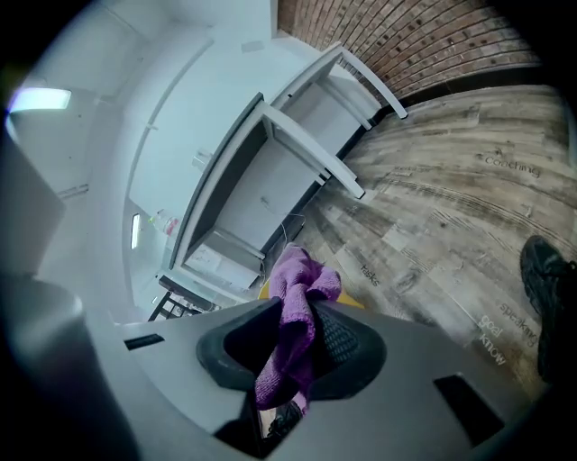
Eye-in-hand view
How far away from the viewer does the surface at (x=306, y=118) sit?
around 108.8 cm
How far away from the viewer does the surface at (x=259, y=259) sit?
around 160.6 cm
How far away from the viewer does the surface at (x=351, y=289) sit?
around 46.5 cm
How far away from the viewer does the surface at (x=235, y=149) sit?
around 56.2 cm
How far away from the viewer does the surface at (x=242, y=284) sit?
around 146.1 cm
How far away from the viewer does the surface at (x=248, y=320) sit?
around 6.7 cm
